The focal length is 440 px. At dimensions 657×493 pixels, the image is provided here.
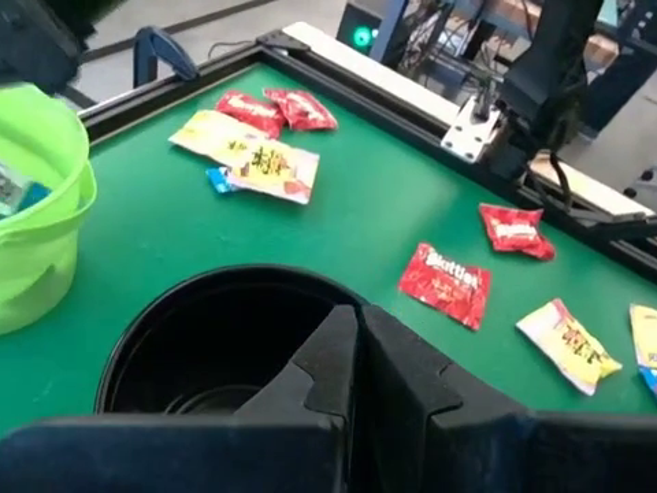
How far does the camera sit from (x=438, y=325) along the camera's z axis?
39.7 centimetres

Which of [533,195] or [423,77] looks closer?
[533,195]

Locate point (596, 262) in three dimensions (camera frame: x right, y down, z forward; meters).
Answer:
(0.319, 0.019, 0.531)

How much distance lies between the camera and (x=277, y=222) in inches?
16.73

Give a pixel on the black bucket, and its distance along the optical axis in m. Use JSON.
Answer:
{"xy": [201, 348], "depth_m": 0.252}

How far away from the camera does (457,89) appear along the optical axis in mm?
2456

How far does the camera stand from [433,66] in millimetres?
2421

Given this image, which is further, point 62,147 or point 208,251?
point 208,251

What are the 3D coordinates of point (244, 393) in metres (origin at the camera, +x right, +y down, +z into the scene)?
(-0.058, 0.101, 0.302)

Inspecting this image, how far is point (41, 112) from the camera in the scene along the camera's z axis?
11.08 inches

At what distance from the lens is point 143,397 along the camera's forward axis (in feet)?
0.709

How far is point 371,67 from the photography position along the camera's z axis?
0.697 m

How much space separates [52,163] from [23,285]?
0.299ft

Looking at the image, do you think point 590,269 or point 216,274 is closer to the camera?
point 216,274

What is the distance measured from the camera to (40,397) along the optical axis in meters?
0.267

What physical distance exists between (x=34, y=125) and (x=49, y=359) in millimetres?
155

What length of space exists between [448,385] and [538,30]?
487 mm

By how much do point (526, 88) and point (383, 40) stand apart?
1.225 m
